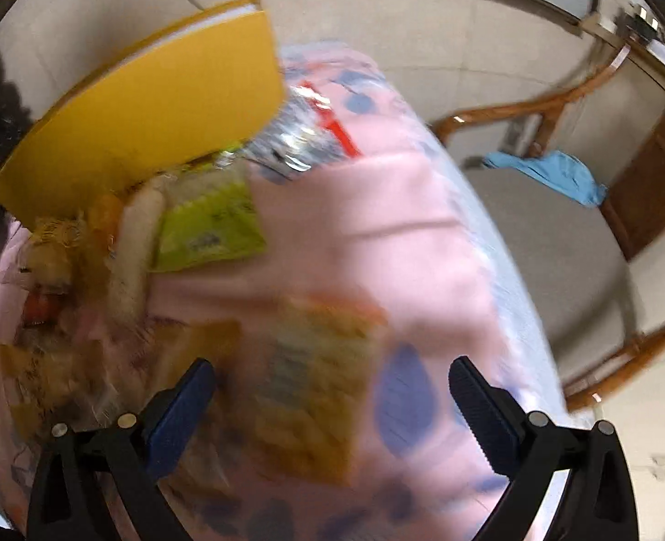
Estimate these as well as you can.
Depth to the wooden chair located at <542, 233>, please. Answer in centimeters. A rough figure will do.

44

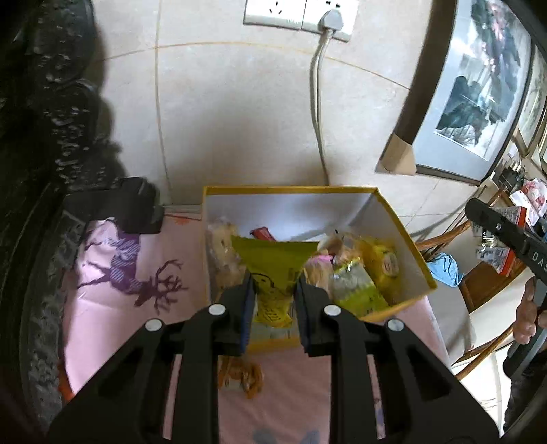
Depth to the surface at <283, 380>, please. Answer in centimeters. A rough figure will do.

23

